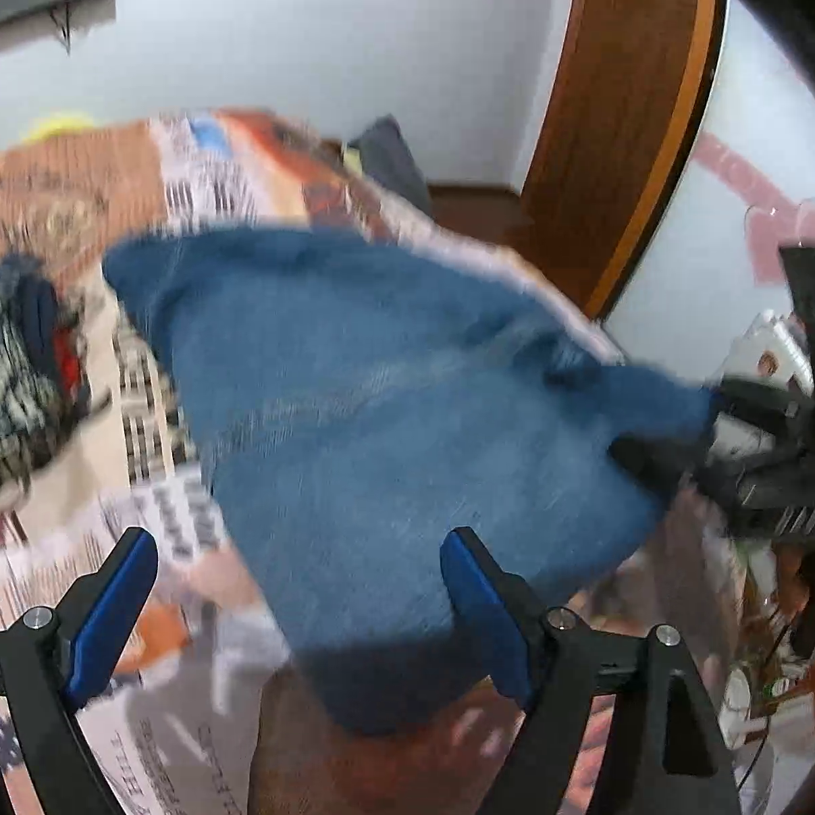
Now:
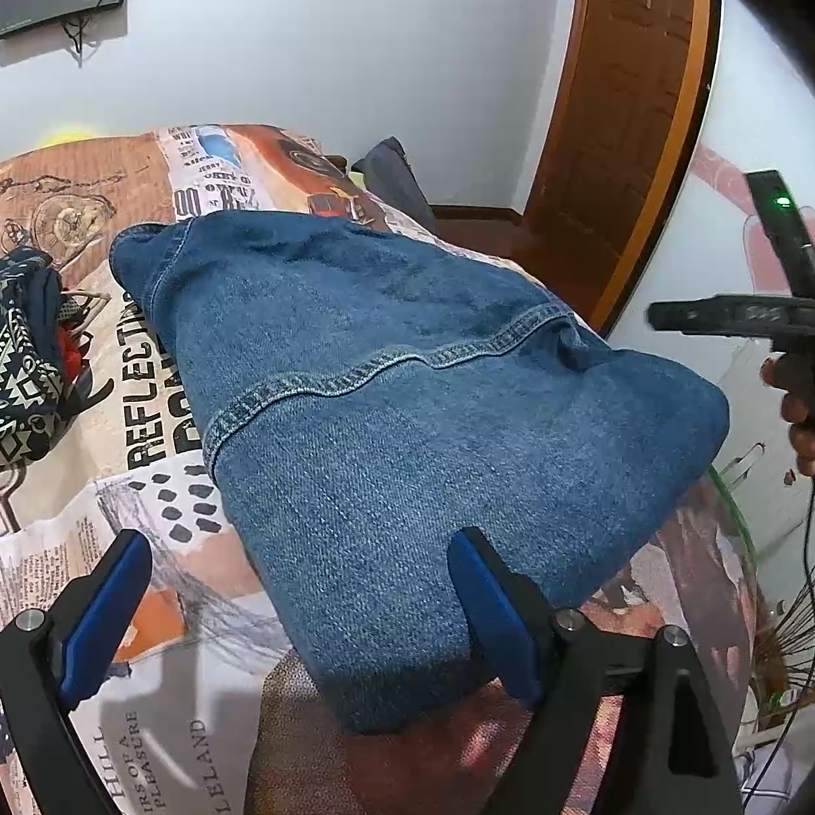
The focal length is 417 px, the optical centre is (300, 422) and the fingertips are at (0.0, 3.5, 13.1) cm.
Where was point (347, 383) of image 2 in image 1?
[338, 401]
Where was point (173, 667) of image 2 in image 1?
[179, 676]
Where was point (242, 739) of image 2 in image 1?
[243, 740]
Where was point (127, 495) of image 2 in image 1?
[130, 512]
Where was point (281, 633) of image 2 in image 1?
[279, 643]
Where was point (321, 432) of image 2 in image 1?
[313, 450]
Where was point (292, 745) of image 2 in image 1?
[290, 746]
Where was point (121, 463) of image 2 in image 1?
[123, 477]
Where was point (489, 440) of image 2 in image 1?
[477, 454]
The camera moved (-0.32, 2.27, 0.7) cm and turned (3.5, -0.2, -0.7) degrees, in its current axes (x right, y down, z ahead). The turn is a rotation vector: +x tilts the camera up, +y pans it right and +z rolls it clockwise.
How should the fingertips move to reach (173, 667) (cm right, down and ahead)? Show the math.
Match in image 1: (179, 676)
Lens distortion: too large to triangulate
Depth ~ 13.5 cm
Right of the camera ~ -4.9 cm
Down from the camera ~ 9.5 cm
Offset = (right, down, depth) - fingertips = (-4.9, 9.5, 13.5) - (0.0, 3.5, 13.1) = (-4.9, 6.0, 0.4) cm
Would the fingertips close on that exact spot? no
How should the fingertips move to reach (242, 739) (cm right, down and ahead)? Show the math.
Match in image 1: (243, 740)
Lens distortion: too large to triangulate
Depth ~ 11.6 cm
Right of the camera ~ -2.1 cm
Down from the camera ~ 11.4 cm
Offset = (right, down, depth) - fingertips = (-2.1, 11.4, 11.6) - (0.0, 3.5, 13.1) = (-2.1, 7.9, -1.5) cm
Would the fingertips close on that exact spot? no
